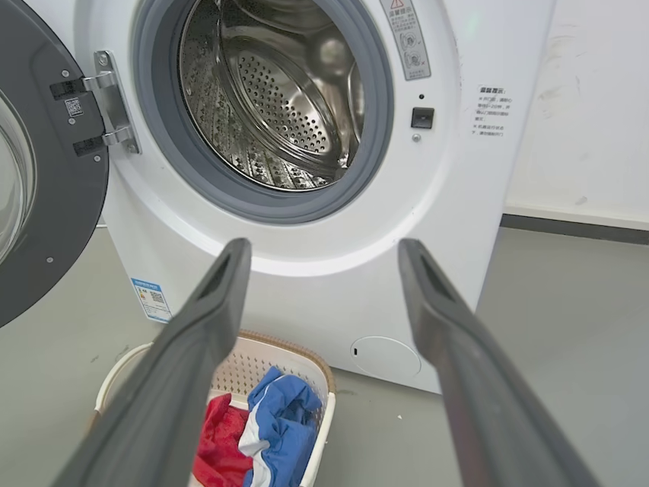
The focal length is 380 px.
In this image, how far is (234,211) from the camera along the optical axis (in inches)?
21.93

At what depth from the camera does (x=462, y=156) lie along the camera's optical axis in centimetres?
39.1

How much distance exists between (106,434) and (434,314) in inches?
2.66

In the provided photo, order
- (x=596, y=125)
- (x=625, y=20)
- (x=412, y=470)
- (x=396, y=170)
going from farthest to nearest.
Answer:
(x=596, y=125), (x=625, y=20), (x=412, y=470), (x=396, y=170)

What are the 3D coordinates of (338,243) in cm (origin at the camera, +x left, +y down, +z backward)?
(-1.8, 0.0, -53.2)

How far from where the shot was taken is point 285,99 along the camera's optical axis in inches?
32.39

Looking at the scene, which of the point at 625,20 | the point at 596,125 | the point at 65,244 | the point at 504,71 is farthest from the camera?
the point at 596,125

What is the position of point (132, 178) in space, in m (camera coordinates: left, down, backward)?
(0.300, -0.101, -0.572)

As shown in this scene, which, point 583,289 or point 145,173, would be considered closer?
point 145,173

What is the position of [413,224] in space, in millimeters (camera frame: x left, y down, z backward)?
(-106, -23, -460)

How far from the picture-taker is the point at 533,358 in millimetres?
727

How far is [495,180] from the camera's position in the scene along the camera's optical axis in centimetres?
39.6

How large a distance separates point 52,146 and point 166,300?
356 mm

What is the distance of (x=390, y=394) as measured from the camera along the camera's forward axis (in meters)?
0.675

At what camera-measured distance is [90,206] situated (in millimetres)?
518

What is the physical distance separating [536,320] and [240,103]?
0.809 metres

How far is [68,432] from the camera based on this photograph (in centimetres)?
62.5

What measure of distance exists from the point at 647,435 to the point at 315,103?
2.763ft

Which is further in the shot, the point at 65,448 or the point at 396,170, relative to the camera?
the point at 65,448

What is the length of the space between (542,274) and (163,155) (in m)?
0.872

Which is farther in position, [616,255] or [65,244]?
[616,255]

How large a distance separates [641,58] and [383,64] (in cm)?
73.8

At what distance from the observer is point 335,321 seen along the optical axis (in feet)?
1.988
